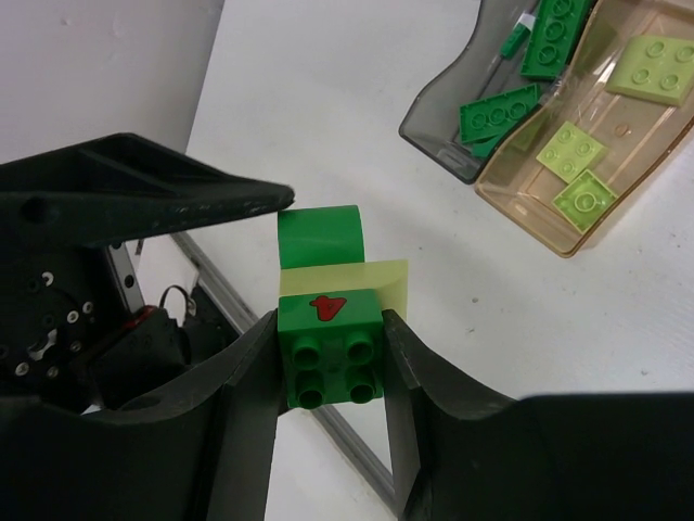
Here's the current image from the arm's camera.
Relative to the camera, point (292, 440) sits at a depth of 54 centimeters.
By my estimate, point (74, 65) is 60 centimeters from the camera.
The camera sees point (396, 416) at a depth of 10 centimeters.
Point (80, 33) lies at roughly 59 centimeters from the camera.
The camera sees point (642, 195) at a depth of 28 centimeters.
Along the camera's viewing axis, point (606, 250) is 30 centimeters out.
From where the picture was taken, point (205, 306) is about 66 centimeters away.
The straight-line distance between point (606, 250) and point (292, 440) is 42 centimeters.
